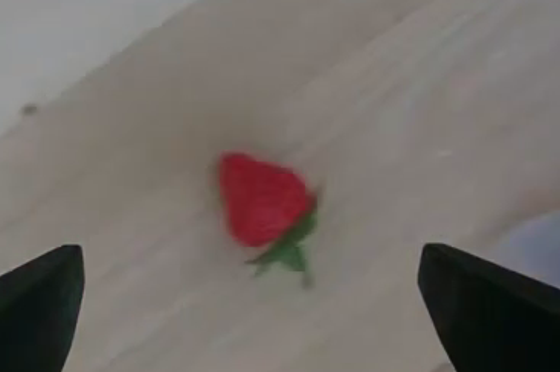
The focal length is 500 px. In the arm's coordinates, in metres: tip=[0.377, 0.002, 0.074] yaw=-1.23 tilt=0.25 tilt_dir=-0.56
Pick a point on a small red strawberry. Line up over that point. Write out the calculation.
Small red strawberry: at (270, 202)
Going straight down, the gripper lands at: (196, 194)
Gap right in the image: about 0.021 m
Gap up in the image: about 0.002 m
Image right, in the arm's axes = (cos(yaw), sin(yaw)) = (cos(-1.23), sin(-1.23)) = (0.334, -0.942)
Image up, in the arm's axes = (-sin(yaw), cos(yaw)) = (0.942, 0.334)
Move = gap right * image right + gap up * image up = 0.021 * (0.334, -0.942) + 0.002 * (0.942, 0.334) = (0.009, -0.019) m
Target = tip + move = (0.377, 0.002) + (0.009, -0.019) = (0.386, -0.017) m
Distance to move = sqrt(0.009^2 + (-0.019)^2) = 0.021 m
Lined up to begin with (within 0.02 m)? 0.021 >= 0.02, so no
